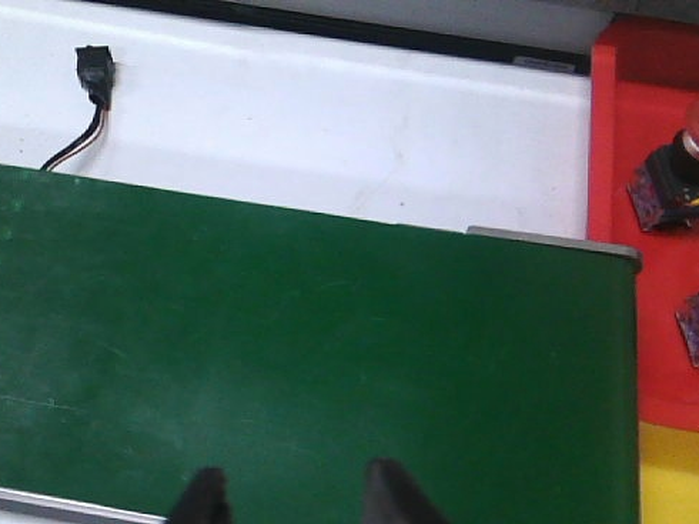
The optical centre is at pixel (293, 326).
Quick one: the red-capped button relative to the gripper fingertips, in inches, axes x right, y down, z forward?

(7.5, -4.6, 8.8)

